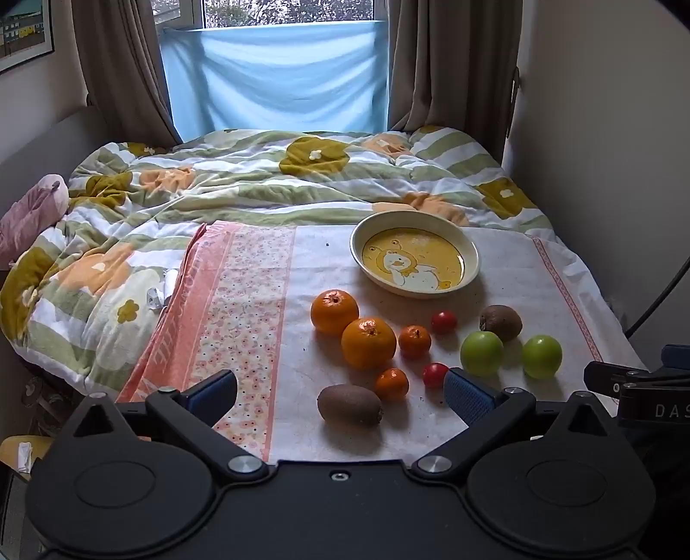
The z-distance from the camera to the spot at [408, 356] is 14.5 inches.
The image puts the spot at [347, 325] at a depth of 14.8 inches.
In the real scene, the spot at [217, 301] and the spot at [408, 356] are separated by 10.6 inches, point to point.
Depth comparison of the spot at [86, 290] and the spot at [217, 301]: the farther is the spot at [86, 290].
The extra depth of the spot at [170, 259] over the spot at [329, 444] is 19.0 inches.
From the viewpoint of this photo, the spot at [410, 78] is 44.5 inches away.
The actual distance between the spot at [329, 444] and the spot at [410, 78] is close to 55.8 inches.
The segment joining the spot at [170, 259] and the spot at [347, 325] has a length of 25.2 inches.
